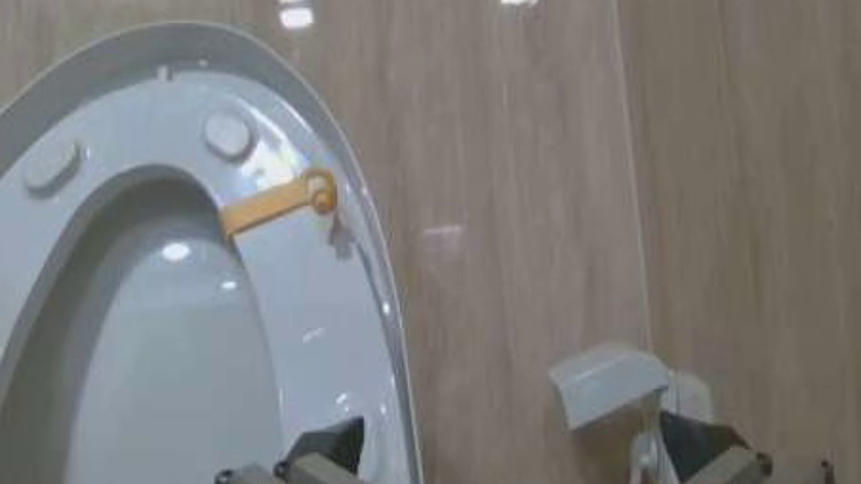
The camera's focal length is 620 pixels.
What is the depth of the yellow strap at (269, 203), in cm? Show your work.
Real span ≈ 8.8 cm
Endpoints: (219, 215), (336, 187)
Span in the image = √((336 − 219)² + (215 − 187)²) = 120 px
Depth = focal length × real span ÷ span in the image = 620 × 8.8 ÷ 120 = 45.5 cm
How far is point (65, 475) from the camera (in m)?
0.45
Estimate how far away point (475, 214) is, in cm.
74.6
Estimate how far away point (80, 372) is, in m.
0.46
